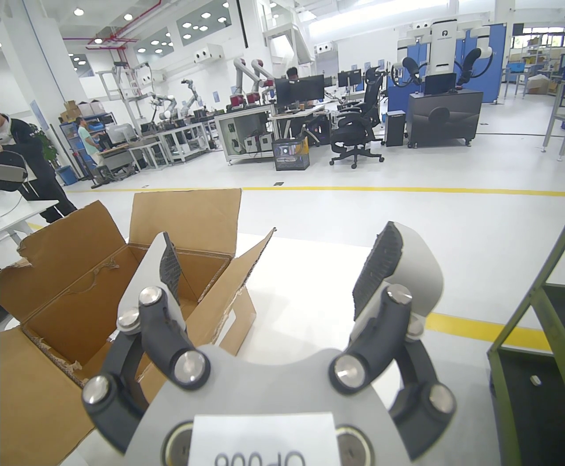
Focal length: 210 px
[INFO] the spot at pixel [333, 285] depth (from camera): 47 centimetres.
[INFO] the spot at pixel [302, 224] depth value: 187 centimetres.
[INFO] depth reading for the spot at pixel [91, 246]: 42 centimetres.
[INFO] the spot at pixel [302, 153] minus the spot at pixel [464, 296] depth: 199 centimetres.
[INFO] the spot at pixel [308, 166] distance to camera: 314 centimetres.
[INFO] depth reading for the spot at pixel [312, 159]: 340 centimetres.
